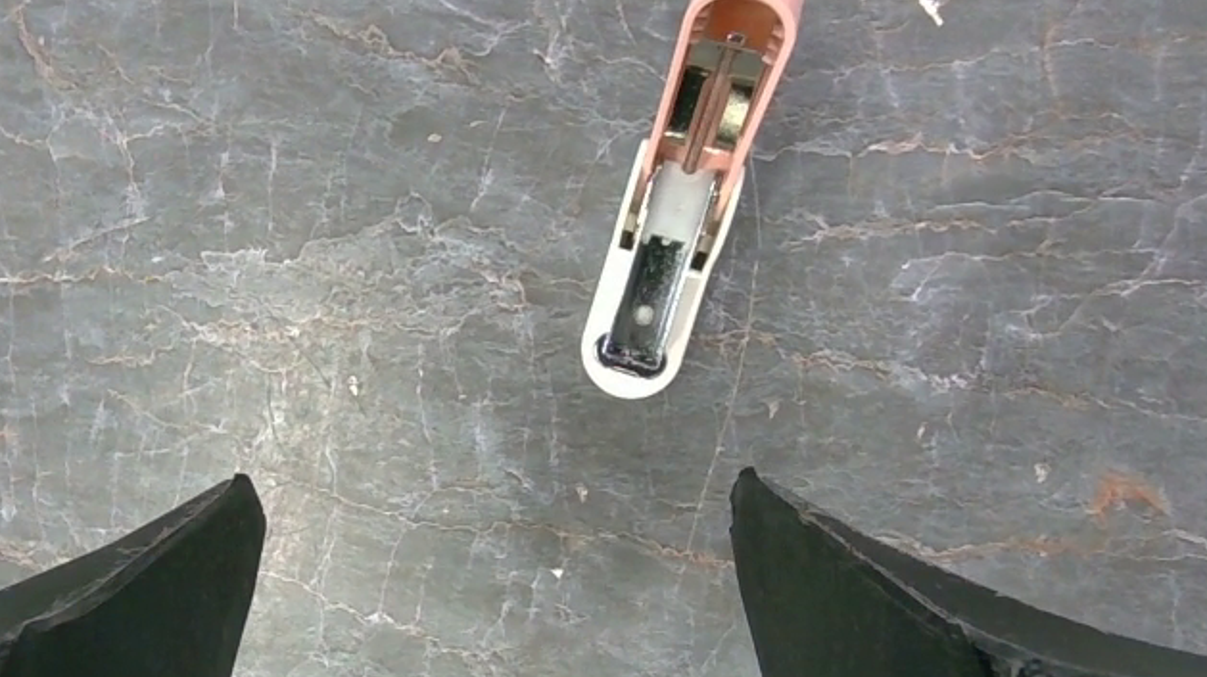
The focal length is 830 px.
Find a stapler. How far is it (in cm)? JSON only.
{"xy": [741, 23], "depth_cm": 16.2}
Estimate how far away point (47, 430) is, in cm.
25.5
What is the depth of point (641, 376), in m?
0.224
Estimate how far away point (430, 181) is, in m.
0.236
